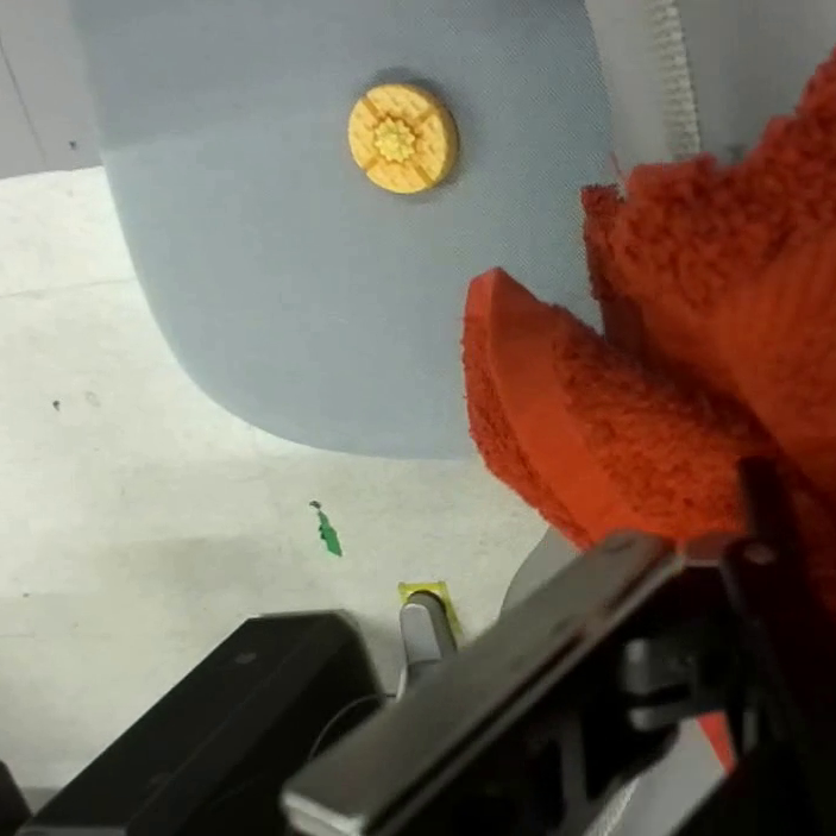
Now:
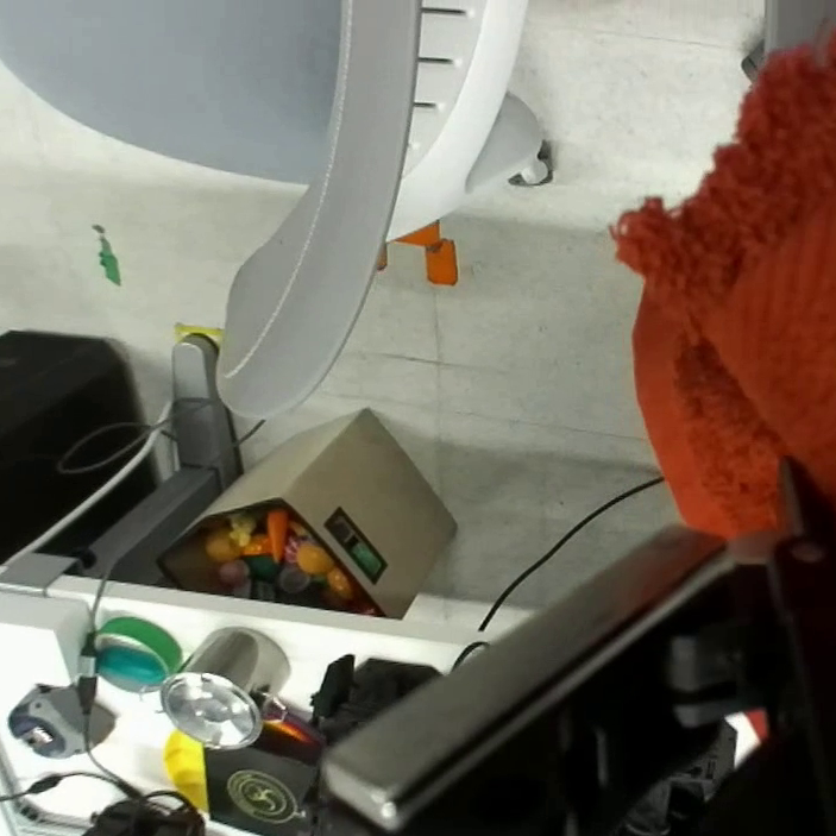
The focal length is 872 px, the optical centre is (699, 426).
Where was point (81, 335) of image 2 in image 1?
[312, 612]
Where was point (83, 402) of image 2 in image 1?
[326, 682]
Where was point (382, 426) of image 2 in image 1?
hidden
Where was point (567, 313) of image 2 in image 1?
hidden
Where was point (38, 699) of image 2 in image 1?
out of view
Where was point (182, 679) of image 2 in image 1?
out of view
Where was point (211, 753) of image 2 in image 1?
out of view
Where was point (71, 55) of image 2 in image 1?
[271, 375]
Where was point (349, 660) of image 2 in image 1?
out of view
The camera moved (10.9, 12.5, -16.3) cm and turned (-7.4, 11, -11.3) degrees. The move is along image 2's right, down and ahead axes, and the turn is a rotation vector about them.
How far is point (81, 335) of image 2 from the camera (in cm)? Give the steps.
Match in image 1: (312, 612)
Lens distortion: small
Corrected for the turn = (312, 612) rotated by (7.4, -11, 11.3) degrees = (76, 407)
Parallax in y = 407 - 335 = 72 px
Pixels from centre = 407 - 426 = -19 px
Depth = (focal length * move down - pixels from centre * move ahead) / parallax = (872 * 12.5 - (-19) * (-16.3)) / 72 = (10900 - 309.7) / 72 = 10590.3 / 72 = 147.1 cm
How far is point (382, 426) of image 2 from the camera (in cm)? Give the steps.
Match in image 1: hidden, so can't triangulate
Estimated depth ~ 147.9 cm
